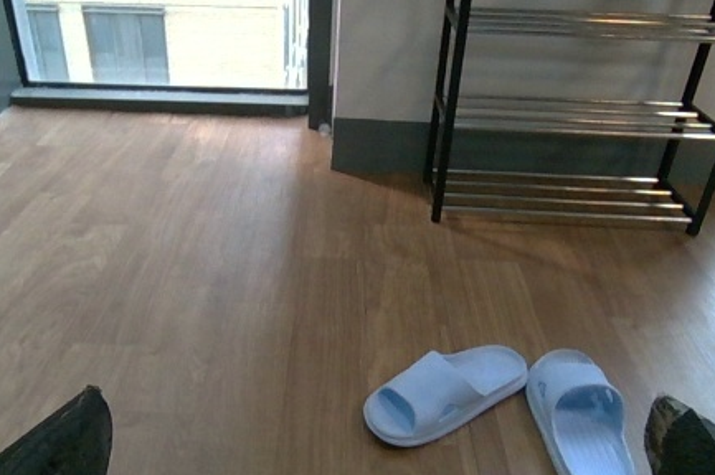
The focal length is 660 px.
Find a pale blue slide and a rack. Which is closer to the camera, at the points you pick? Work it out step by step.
Pale blue slide: pixel (443, 388), depth ~ 78.8 cm
Rack: pixel (646, 198), depth ~ 132.0 cm
Compare the depths: 78.8 < 132.0
Answer: pale blue slide
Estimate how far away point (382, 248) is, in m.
1.131
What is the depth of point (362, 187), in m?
1.349
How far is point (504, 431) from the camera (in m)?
0.779
